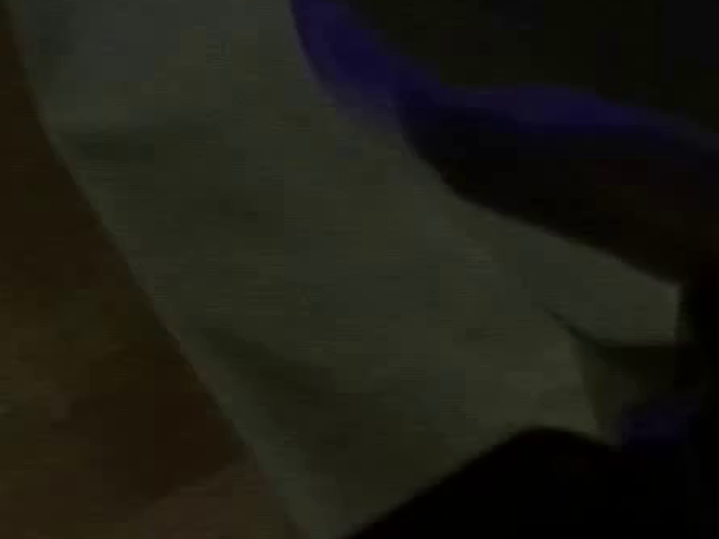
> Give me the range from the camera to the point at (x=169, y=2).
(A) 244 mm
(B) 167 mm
A
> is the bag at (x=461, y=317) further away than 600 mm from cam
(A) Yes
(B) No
B
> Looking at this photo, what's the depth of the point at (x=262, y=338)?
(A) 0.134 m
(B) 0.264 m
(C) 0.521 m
B
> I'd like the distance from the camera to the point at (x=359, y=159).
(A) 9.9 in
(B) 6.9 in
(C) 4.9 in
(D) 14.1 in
A
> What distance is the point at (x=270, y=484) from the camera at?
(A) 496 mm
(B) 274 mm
B
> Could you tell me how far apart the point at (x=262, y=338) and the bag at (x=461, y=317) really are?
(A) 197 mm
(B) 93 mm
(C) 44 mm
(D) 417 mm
C
